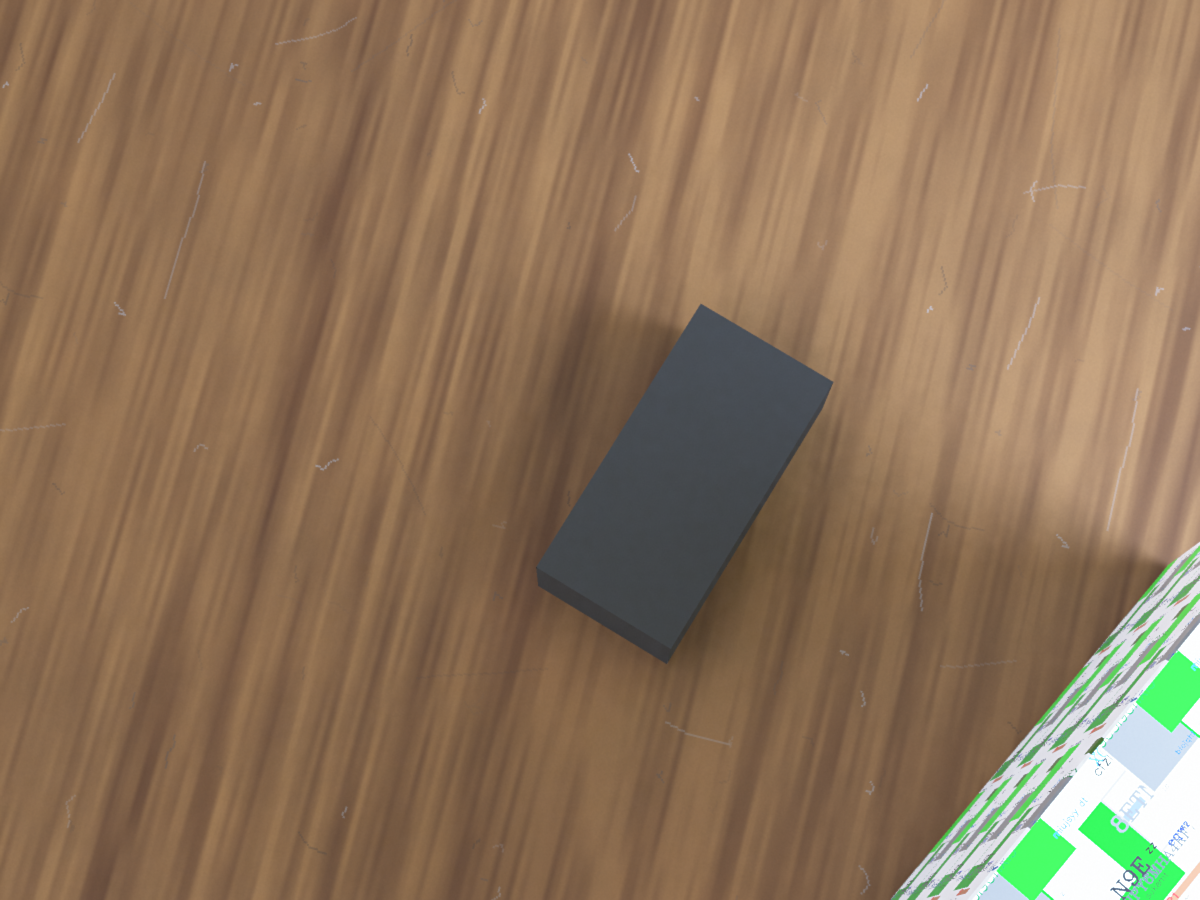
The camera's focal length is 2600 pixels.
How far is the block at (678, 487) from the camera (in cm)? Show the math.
True size: about 10.3 cm
Edges: (598, 621), (767, 343)
Apparent size = sqrt((767 - 598)^2 + (621 - 343)^2) = 325 px
Distance from the camera = focal length * true size / apparent size = 2600 * 10.3 / 325 = 82.4 cm
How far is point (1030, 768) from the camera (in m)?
0.735
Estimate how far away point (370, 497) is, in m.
0.852
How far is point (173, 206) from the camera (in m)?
0.872
